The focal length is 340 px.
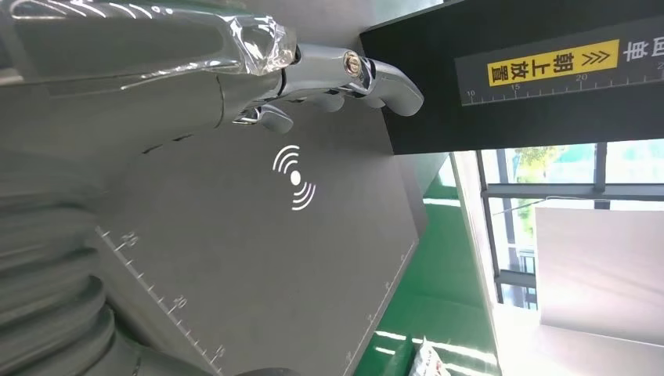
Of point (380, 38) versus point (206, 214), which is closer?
point (206, 214)

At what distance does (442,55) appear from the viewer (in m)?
0.312

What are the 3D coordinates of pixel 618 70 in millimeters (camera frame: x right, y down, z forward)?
(213, -90, 250)

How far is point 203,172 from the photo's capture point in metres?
0.212

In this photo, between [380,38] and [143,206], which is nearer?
[143,206]

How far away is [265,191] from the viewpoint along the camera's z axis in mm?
253

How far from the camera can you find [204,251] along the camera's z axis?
21.1 cm

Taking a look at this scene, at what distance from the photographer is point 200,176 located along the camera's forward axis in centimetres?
21.0

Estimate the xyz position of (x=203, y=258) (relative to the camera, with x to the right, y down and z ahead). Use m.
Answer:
(-0.081, 0.042, 0.210)

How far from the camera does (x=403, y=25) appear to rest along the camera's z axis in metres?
0.319

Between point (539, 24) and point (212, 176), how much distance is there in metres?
0.271

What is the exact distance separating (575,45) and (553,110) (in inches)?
2.05

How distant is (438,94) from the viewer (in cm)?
33.2

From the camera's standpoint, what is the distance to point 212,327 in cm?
21.2

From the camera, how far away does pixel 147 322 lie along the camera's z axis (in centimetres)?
17.9

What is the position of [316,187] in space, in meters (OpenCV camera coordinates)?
(-0.015, -0.003, 0.298)

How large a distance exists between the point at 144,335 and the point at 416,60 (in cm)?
31.1

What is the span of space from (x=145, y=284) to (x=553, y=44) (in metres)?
0.331

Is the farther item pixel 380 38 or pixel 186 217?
pixel 380 38

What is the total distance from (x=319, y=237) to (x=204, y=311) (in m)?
0.120

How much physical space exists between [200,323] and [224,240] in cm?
5.2
